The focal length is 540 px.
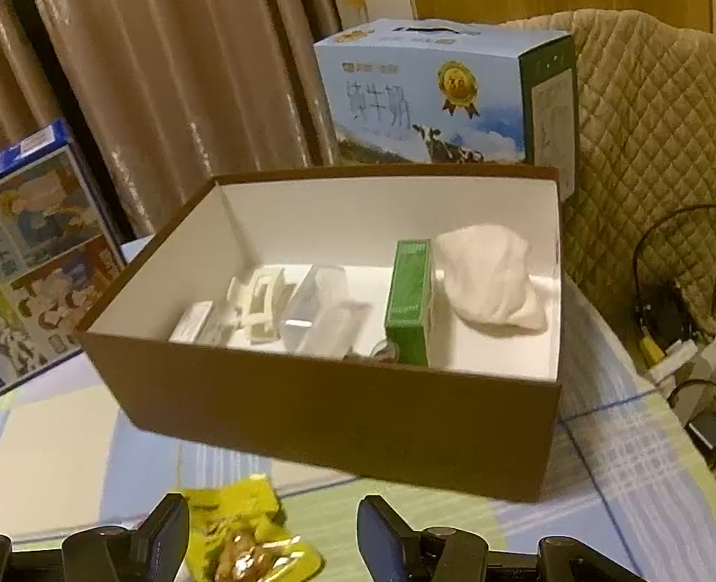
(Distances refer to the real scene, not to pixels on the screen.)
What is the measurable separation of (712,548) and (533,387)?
18.5 cm

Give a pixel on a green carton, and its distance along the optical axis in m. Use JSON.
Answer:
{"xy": [409, 303], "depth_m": 0.425}

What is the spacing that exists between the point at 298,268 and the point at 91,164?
1.250m

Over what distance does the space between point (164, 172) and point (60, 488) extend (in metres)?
1.354

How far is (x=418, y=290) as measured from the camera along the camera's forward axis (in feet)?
1.431

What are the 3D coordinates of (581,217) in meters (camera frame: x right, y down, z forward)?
(0.318, -0.111, 0.726)

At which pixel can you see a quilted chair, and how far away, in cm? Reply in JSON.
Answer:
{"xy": [645, 158], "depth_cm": 72.1}

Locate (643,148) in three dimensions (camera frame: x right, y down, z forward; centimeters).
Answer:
(42.8, -22.4, 71.3)

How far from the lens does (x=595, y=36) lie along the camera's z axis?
0.632 meters

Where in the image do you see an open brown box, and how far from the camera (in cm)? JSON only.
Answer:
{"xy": [333, 412], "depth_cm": 33.0}

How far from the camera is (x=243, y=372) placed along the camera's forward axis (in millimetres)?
331

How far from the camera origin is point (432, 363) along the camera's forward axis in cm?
44.7

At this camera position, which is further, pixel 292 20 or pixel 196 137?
pixel 196 137

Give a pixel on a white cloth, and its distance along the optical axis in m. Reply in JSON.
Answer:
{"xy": [493, 278], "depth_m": 0.441}

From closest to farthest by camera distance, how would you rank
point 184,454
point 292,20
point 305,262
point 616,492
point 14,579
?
1. point 14,579
2. point 616,492
3. point 184,454
4. point 305,262
5. point 292,20

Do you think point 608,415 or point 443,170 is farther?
point 443,170

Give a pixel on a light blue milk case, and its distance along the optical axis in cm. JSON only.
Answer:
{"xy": [442, 92], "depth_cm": 52.5}

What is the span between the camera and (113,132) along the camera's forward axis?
4.745 ft

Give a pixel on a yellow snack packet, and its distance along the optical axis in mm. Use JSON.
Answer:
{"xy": [249, 551], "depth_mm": 319}

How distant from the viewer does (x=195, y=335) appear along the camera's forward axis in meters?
0.468

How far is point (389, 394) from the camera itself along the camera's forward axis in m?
0.301

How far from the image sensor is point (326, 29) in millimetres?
1365

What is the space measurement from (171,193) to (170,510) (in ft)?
5.424
